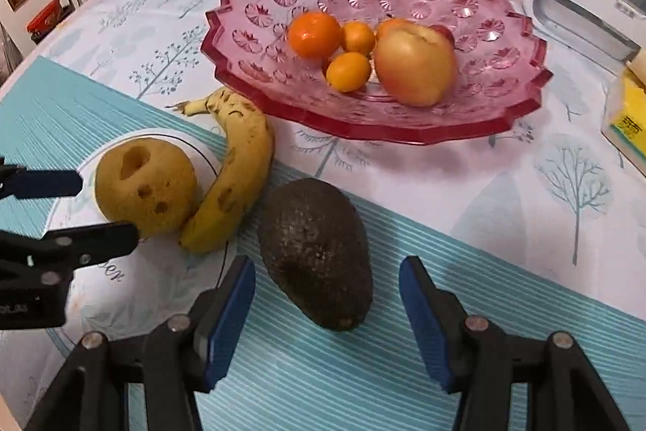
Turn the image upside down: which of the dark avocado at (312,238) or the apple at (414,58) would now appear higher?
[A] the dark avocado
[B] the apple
[A]

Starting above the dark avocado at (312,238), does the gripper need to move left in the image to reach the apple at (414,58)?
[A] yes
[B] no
[B]

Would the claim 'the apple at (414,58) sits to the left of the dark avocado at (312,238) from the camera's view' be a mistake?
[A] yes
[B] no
[A]

